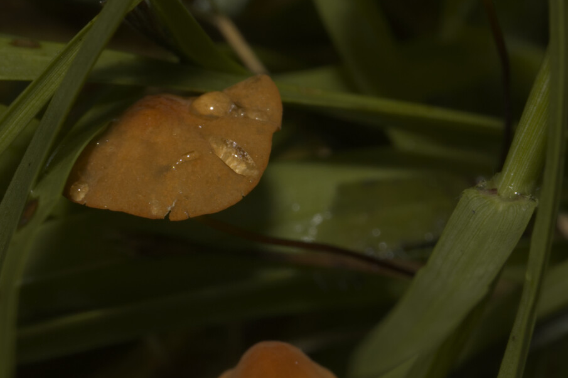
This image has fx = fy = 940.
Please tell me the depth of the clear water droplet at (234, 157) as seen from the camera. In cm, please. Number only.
5.0
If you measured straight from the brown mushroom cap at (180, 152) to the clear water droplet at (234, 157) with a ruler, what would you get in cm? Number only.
0.3
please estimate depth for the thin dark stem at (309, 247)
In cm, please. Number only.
6.3
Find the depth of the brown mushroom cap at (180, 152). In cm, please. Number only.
5.0
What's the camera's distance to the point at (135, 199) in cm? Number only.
4.8
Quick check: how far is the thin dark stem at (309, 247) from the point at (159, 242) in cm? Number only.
1.1
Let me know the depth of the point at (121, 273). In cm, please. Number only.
6.6
